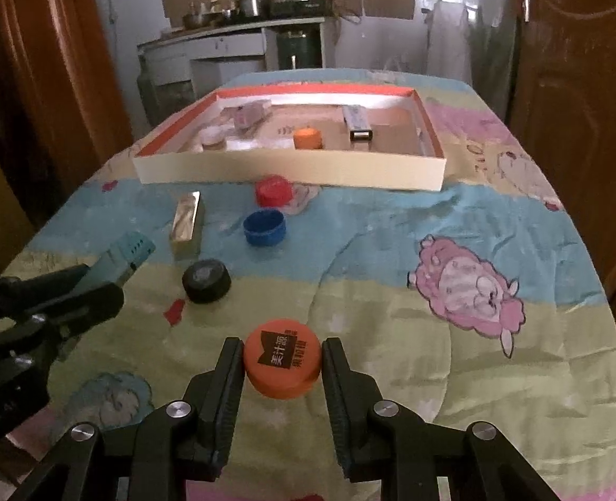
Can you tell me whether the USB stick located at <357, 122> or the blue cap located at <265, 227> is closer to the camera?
Looks like the blue cap.
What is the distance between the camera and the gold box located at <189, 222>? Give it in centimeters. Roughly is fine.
Estimated at 23 centimeters.
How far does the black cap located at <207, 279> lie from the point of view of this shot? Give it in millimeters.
It's 190 millimeters away.
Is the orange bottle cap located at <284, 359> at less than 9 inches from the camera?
yes
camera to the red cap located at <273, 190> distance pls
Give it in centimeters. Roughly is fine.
I'd estimate 26 centimeters.
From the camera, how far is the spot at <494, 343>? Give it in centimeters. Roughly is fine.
Roughly 16 centimeters from the viewpoint.
